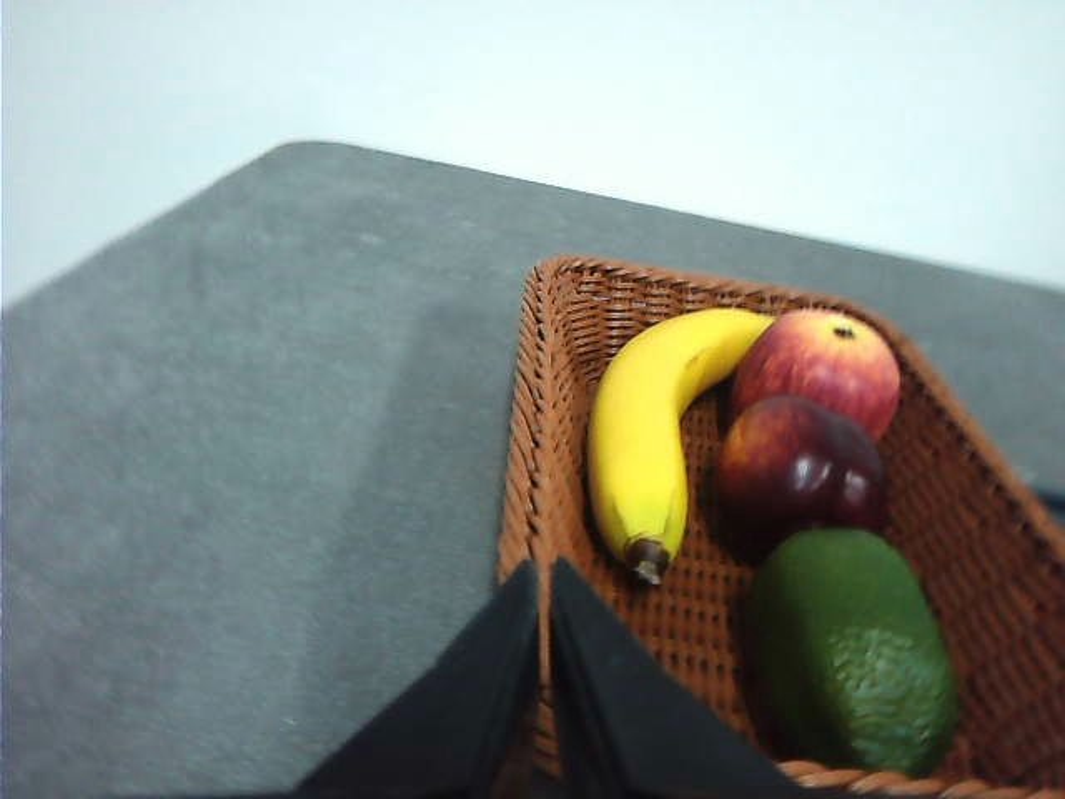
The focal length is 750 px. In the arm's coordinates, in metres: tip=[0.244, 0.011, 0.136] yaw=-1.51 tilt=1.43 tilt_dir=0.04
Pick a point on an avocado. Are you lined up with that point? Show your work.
Avocado: at (852, 651)
Spot straight below the gripper: below the picture
Gap right in the picture ≈ 0.096 m
Gap up in the picture ≈ 0.055 m
Picture right, in the arm's axes = (cos(yaw), sin(yaw)) = (cos(-1.51), sin(-1.51)) = (0.061, -0.998)
Picture up, in the arm's axes = (-sin(yaw), cos(yaw)) = (0.998, 0.061)
Move = gap right · picture right + gap up · picture up = 0.096 · (0.061, -0.998) + 0.055 · (0.998, 0.061) = (0.061, -0.092) m
Goal = tip + move = (0.244, 0.011) + (0.061, -0.092) = (0.305, -0.081) m
Length of the move = √(0.061² + (-0.092)²) = 0.110 m
Lined up (within 0.02 m)? 0.110 ≥ 0.02, so no
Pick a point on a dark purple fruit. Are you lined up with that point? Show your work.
Dark purple fruit: at (801, 468)
Spot straight below the gripper: below the picture
Gap right in the picture ≈ 0.102 m
Gap up in the picture ≈ 0.133 m
Picture right, in the arm's axes = (cos(yaw), sin(yaw)) = (cos(-1.51), sin(-1.51)) = (0.061, -0.998)
Picture up, in the arm's axes = (-sin(yaw), cos(yaw)) = (0.998, 0.061)
Move = gap right · picture right + gap up · picture up = 0.102 · (0.061, -0.998) + 0.133 · (0.998, 0.061) = (0.139, -0.094) m
Goal = tip + move = (0.244, 0.011) + (0.139, -0.094) = (0.383, -0.083) m
Length of the move = √(0.139² + (-0.094)²) = 0.168 m
Lined up (within 0.02 m)? 0.168 ≥ 0.02, so no
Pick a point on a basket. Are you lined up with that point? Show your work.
Basket: at (530, 433)
Spot straight below the gripper: below the picture
Gap right in the picture ≈ 0.003 m
Gap up in the picture ≈ 0.124 m
Picture right, in the arm's axes = (cos(yaw), sin(yaw)) = (cos(-1.51), sin(-1.51)) = (0.061, -0.998)
Picture up, in the arm's axes = (-sin(yaw), cos(yaw)) = (0.998, 0.061)
Move = gap right · picture right + gap up · picture up = 0.003 · (0.061, -0.998) + 0.124 · (0.998, 0.061) = (0.124, 0.005) m
Goal = tip + move = (0.244, 0.011) + (0.124, 0.005) = (0.368, 0.016) m
Length of the move = √(0.124² + 0.005²) = 0.124 m
Lined up (within 0.02 m)? 0.124 ≥ 0.02, so no
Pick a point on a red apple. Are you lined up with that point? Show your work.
Red apple: at (817, 368)
Spot straight below the gripper: below the picture
Gap right in the picture ≈ 0.122 m
Gap up in the picture ≈ 0.191 m
Picture right, in the arm's axes = (cos(yaw), sin(yaw)) = (cos(-1.51), sin(-1.51)) = (0.061, -0.998)
Picture up, in the arm's axes = (-sin(yaw), cos(yaw)) = (0.998, 0.061)
Move = gap right · picture right + gap up · picture up = 0.122 · (0.061, -0.998) + 0.191 · (0.998, 0.061) = (0.198, -0.110) m
Goal = tip + move = (0.244, 0.011) + (0.198, -0.110) = (0.442, -0.099) m
Length of the move = √(0.198² + (-0.110)²) = 0.227 m
Lined up (within 0.02 m)? 0.227 ≥ 0.02, so no
